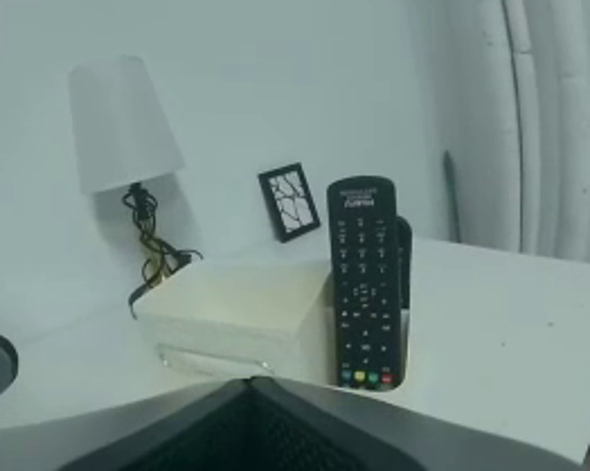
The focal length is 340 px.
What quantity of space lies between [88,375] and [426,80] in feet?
4.11

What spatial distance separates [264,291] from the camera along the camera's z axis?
375 millimetres

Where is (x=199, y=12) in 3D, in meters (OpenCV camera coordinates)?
(-0.178, -0.433, 0.563)

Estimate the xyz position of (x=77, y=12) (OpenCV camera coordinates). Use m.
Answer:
(-0.352, -0.368, 0.425)

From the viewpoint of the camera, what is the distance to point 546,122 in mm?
775

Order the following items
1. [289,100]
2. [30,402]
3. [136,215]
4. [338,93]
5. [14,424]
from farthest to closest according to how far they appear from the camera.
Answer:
1. [338,93]
2. [289,100]
3. [136,215]
4. [30,402]
5. [14,424]

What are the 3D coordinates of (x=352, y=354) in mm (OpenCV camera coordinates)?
(45, 92, 258)

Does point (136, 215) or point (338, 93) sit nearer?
point (136, 215)

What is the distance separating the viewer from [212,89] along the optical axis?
1.997ft

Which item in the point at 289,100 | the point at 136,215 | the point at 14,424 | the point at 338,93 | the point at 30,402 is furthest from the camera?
the point at 338,93

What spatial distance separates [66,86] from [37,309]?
368 millimetres

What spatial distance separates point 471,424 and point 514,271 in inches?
10.89

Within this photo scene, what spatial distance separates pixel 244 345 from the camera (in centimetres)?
26.0

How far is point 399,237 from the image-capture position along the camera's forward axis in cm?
25.1

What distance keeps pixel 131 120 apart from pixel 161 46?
22.9cm

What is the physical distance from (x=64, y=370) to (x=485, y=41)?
1.14m

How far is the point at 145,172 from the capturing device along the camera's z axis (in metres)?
0.41

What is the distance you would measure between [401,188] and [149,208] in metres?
0.81

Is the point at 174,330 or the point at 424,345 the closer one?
the point at 174,330

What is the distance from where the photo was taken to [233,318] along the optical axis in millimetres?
402

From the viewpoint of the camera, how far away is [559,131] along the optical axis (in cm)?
75.5

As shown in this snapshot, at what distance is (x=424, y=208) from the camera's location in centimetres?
115.8

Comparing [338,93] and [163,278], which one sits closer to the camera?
[163,278]
